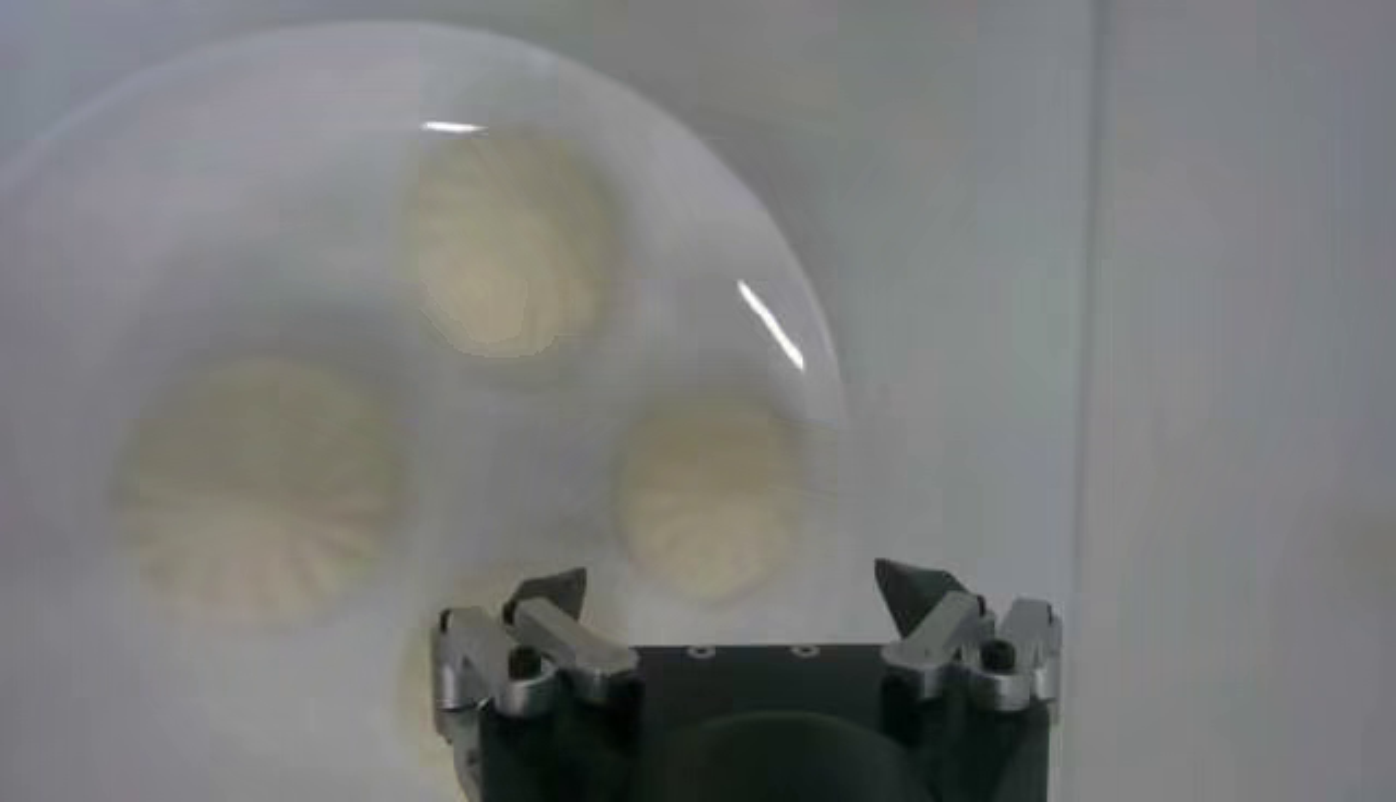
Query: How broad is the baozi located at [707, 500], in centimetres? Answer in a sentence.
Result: To fit around the baozi located at [707, 500], the fingers should spread 8.2 cm.
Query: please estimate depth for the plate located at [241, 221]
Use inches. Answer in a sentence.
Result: From the lens, the plate located at [241, 221] is about 9.1 in away.
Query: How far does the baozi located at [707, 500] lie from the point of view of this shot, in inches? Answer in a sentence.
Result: In this image, the depth of the baozi located at [707, 500] is roughly 12.0 in.
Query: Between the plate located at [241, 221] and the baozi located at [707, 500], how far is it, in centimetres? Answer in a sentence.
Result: Measured point to point, the baozi located at [707, 500] and the plate located at [241, 221] are 19.6 cm apart.
